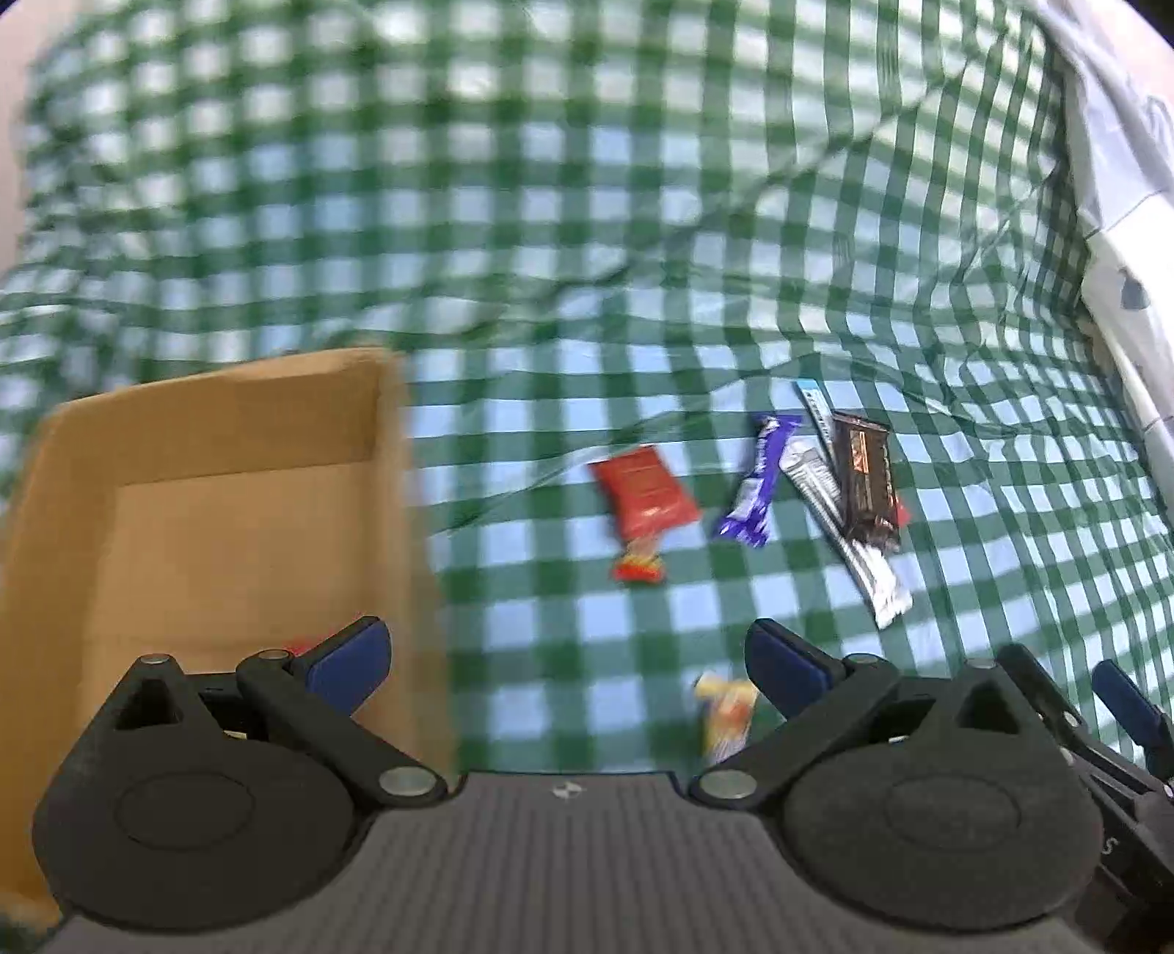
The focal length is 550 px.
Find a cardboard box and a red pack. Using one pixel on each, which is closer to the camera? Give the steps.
Cardboard box: pixel (218, 518), depth ≈ 33.1 cm
Red pack: pixel (650, 501), depth ≈ 36.9 cm
Depths: 33.1 < 36.9
Answer: cardboard box
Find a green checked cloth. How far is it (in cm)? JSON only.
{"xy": [613, 220], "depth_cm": 41.9}
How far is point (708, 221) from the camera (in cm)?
43.6
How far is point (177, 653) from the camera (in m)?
0.28
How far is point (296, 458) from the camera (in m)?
0.35
